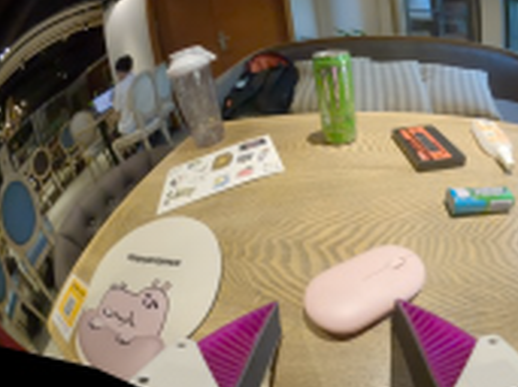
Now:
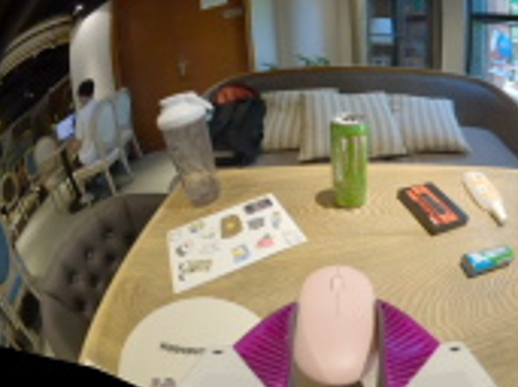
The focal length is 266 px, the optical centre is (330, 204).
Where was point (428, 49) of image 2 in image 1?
[469, 27]
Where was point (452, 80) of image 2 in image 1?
[485, 51]
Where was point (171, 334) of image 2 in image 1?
[140, 247]
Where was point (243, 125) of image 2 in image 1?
[273, 90]
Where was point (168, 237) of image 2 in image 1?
[168, 173]
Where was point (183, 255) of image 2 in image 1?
[174, 185]
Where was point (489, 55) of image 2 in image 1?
out of view
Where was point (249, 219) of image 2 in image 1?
[240, 155]
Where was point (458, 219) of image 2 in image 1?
[453, 157]
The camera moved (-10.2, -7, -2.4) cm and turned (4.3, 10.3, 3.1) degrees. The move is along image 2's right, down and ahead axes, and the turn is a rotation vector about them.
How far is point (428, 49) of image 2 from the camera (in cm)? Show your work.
Same point in image 1: (469, 27)
Lens distortion: too large to triangulate
Depth ≈ 228.2 cm
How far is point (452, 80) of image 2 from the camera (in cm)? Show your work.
Same point in image 1: (485, 51)
Lens distortion: too large to triangulate
Depth ≈ 129.0 cm
